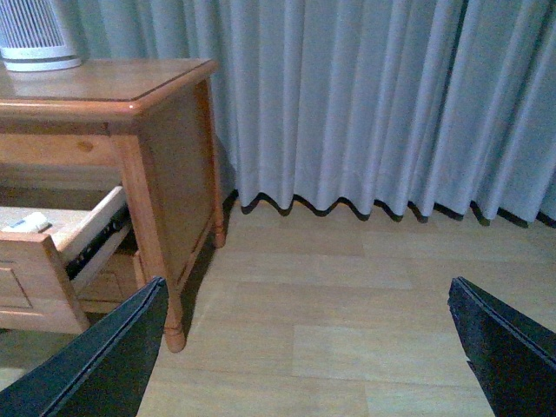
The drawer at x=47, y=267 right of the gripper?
no
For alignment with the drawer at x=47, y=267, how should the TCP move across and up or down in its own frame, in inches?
It's 9.6 in left and 6.1 in down in the gripper's frame.
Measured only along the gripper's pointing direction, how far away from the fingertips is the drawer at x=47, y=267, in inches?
About 7.8 in, forward only.
